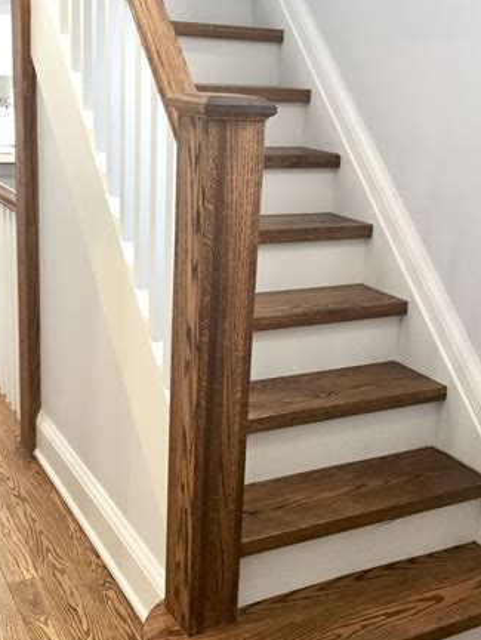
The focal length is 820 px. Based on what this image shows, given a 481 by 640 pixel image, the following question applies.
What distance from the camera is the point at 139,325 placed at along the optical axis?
6.82 ft

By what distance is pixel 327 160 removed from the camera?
9.29 ft

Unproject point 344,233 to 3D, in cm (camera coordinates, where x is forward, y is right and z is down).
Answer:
(266, 33, -28)

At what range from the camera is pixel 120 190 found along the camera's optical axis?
210cm

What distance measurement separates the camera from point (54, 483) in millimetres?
2910

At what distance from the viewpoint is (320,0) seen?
298 centimetres

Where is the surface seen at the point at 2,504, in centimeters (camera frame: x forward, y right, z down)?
(276, -81, 62)

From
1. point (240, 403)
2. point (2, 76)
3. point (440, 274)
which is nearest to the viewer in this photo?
point (240, 403)

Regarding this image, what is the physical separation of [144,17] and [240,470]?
39.8 inches

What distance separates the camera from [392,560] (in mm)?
2199

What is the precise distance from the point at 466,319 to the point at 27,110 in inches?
63.0

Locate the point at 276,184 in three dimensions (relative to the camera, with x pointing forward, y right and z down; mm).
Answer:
(2809, 120, -460)

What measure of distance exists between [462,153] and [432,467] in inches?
34.9

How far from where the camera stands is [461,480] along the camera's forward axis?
2.27 m

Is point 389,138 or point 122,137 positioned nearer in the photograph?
point 122,137

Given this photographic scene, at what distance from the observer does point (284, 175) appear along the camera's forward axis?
281cm

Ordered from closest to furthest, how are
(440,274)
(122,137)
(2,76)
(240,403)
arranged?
(240,403), (122,137), (440,274), (2,76)

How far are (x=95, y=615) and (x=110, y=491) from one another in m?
0.38

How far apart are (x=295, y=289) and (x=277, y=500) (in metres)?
0.76

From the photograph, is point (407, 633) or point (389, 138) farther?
point (389, 138)

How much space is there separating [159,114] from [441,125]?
37.7 inches

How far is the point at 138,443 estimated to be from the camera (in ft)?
7.21

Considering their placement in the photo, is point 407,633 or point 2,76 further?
point 2,76
